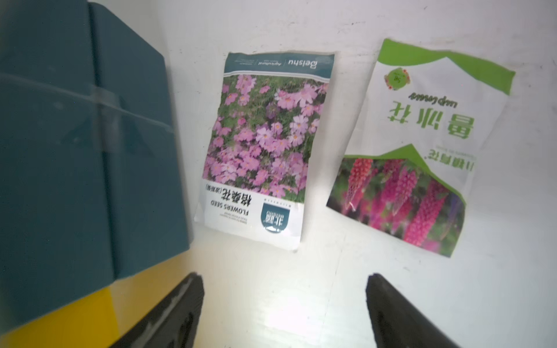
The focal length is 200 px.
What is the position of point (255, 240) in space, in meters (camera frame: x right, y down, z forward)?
(-0.023, 0.060, 0.185)

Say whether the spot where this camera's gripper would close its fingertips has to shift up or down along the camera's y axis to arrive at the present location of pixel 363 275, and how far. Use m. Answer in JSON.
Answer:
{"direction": "down", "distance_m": 0.030}

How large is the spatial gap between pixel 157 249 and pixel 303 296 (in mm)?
130

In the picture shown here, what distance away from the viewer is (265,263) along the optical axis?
0.183 m

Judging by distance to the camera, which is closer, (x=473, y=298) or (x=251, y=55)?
(x=473, y=298)

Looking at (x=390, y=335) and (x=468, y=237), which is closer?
(x=390, y=335)

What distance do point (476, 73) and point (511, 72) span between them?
0.024m

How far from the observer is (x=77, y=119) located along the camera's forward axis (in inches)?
4.77

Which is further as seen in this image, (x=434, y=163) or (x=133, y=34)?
(x=133, y=34)

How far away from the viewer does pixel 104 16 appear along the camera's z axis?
15.3cm

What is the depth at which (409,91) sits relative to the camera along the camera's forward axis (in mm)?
168

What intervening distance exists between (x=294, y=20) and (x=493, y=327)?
0.954 ft

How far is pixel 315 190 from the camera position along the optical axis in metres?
0.179

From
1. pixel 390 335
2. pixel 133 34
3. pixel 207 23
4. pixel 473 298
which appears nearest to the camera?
pixel 390 335

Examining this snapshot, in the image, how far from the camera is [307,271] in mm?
174

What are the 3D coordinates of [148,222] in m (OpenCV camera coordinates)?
(-0.105, 0.037, 0.157)

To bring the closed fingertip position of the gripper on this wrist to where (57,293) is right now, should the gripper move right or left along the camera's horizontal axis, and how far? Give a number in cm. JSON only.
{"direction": "left", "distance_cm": 11.3}

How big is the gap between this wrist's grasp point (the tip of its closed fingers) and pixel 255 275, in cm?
10.0

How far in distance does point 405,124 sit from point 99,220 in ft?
0.768

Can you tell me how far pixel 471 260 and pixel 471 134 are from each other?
9.2 cm

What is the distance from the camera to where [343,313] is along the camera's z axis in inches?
6.54

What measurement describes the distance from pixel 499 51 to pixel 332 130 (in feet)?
0.463

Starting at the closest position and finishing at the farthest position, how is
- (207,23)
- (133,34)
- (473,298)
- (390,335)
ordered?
(390,335) < (473,298) < (133,34) < (207,23)

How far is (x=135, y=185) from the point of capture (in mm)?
152

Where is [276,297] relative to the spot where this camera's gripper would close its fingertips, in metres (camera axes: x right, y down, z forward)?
(-0.003, 0.056, 0.083)

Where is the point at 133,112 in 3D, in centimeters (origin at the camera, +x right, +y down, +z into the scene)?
(-12.1, -4.7, 16.2)

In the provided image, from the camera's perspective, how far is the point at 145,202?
157 millimetres
